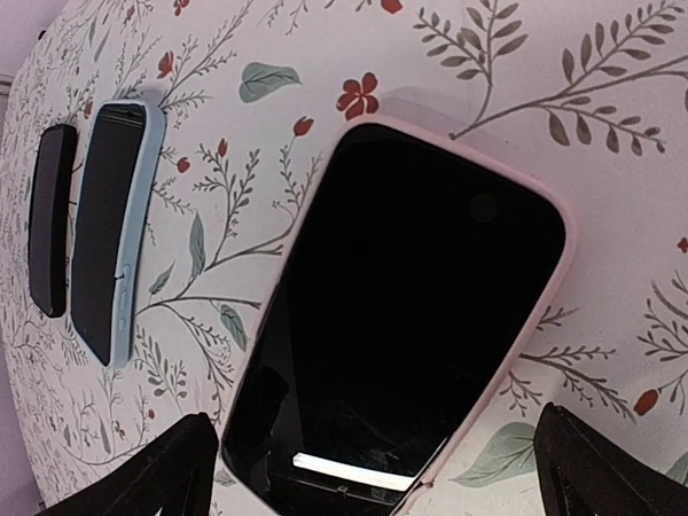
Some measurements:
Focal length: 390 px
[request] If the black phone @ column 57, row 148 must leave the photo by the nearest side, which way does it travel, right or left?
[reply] Left
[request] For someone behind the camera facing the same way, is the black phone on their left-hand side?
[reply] Yes
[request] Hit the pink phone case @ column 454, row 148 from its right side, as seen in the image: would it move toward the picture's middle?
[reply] Yes
